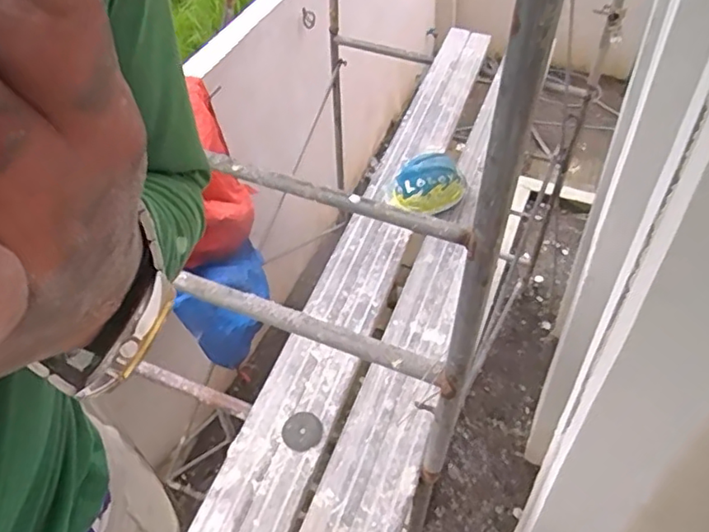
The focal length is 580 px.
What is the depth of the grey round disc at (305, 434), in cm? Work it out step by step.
Opposite edges: (281, 431), (323, 431)
True size: about 10.9 cm
Size in the image = 323 - 281 = 42 px
Distance from the camera = focal length * true size / size in the image = 580 * 10.9 / 42 = 150.5 cm
